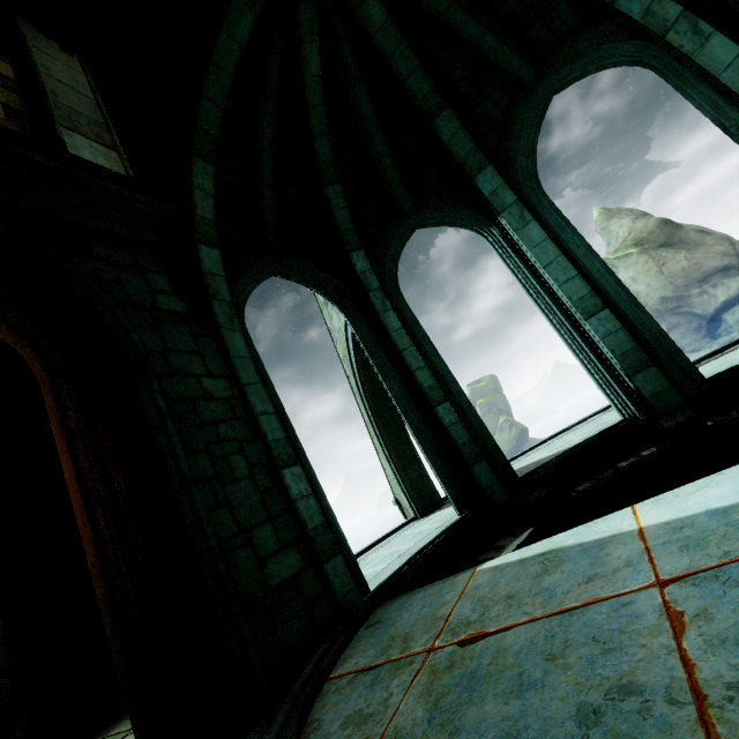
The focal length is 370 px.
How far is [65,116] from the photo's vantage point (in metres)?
4.59

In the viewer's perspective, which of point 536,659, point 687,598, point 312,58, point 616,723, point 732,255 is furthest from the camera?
point 732,255

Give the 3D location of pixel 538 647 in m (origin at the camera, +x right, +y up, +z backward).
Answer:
(0.96, -1.58, -2.10)

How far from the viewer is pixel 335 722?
98.8 inches

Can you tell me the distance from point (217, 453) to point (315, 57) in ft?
20.9

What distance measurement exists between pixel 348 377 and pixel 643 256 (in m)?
47.5

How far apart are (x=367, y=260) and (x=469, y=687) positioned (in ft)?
22.1

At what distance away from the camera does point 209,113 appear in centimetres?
547

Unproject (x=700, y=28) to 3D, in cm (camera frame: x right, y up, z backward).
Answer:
(434, 447, -484)

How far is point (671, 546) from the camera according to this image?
2.34m

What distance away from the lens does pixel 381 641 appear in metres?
3.40

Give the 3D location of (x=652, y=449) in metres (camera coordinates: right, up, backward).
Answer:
(4.84, -1.37, -6.30)

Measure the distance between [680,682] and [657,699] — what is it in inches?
4.4

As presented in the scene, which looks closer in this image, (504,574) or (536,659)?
(536,659)

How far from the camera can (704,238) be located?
39812 millimetres

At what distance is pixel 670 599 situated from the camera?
1.89 metres

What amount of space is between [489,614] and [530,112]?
319 inches

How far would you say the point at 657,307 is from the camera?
4166 cm

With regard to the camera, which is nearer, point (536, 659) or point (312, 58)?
point (536, 659)

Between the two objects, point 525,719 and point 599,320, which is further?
point 599,320

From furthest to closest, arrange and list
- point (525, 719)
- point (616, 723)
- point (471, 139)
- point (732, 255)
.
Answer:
point (732, 255) > point (471, 139) > point (525, 719) > point (616, 723)

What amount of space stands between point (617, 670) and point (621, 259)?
5388 cm

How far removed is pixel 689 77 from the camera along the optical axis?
5.31 metres
